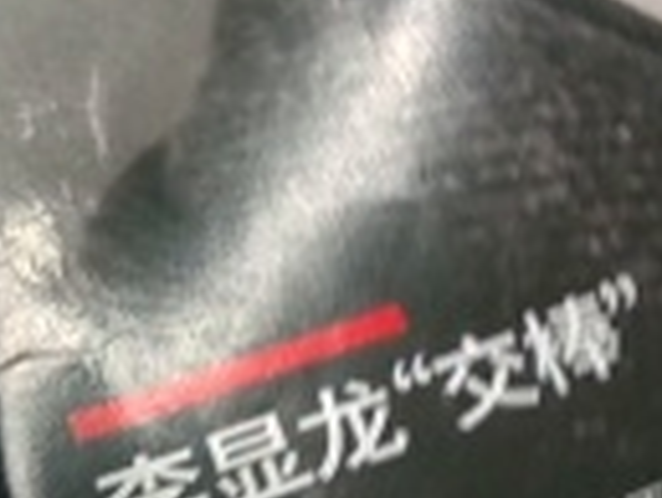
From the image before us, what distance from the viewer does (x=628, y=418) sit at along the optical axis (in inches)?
3.69

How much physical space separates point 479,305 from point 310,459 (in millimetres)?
20

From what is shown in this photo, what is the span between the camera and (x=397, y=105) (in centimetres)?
10.3

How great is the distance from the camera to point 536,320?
0.314ft

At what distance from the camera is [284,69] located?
104 mm

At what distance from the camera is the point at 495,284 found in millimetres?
97

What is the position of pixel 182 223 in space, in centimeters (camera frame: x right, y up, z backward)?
(-1.3, 0.2, -9.9)

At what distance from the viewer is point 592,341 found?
9.6 cm

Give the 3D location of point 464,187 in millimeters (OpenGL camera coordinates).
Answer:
(12, 5, -100)

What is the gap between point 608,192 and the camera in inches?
3.99

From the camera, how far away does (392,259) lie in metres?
0.10

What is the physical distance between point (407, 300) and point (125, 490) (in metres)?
0.03

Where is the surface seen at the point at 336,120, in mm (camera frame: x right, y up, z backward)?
(1, 11, -103)

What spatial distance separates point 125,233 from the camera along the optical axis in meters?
0.10

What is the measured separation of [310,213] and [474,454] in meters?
0.03
